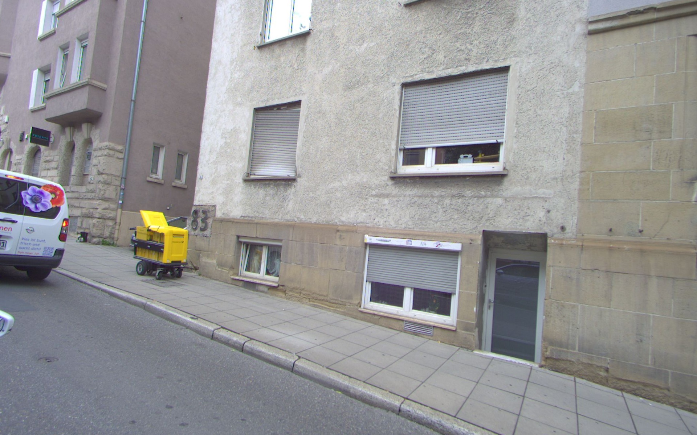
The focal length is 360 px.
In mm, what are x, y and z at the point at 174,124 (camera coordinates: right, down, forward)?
(-6957, -3909, 14203)

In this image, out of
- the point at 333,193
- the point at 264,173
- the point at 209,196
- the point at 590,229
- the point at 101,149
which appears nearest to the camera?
the point at 590,229

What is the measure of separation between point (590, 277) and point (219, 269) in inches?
294

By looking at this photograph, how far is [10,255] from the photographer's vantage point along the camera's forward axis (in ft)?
18.9

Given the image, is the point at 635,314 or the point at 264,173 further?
the point at 264,173

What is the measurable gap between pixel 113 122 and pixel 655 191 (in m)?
14.6

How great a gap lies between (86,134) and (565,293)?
15528 millimetres

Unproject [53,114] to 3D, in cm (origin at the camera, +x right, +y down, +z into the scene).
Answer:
(-1138, -417, 1376)

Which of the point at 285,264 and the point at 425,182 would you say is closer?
the point at 425,182

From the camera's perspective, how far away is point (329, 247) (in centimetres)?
704

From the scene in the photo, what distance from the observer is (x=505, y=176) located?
556 cm

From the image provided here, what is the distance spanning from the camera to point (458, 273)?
5.77 meters

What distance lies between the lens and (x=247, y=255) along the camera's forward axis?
28.4 feet

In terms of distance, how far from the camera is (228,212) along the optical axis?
28.9ft

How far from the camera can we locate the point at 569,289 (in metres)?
4.94

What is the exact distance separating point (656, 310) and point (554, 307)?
3.60 feet

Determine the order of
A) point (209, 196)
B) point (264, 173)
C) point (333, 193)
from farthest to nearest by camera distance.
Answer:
point (209, 196)
point (264, 173)
point (333, 193)

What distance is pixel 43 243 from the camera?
6130 mm

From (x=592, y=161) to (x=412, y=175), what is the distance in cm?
263

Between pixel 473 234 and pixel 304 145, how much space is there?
13.1 feet

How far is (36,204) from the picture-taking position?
604cm

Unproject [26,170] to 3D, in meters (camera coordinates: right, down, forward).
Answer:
(-14.66, -2.49, 16.21)

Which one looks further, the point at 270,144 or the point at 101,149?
the point at 101,149
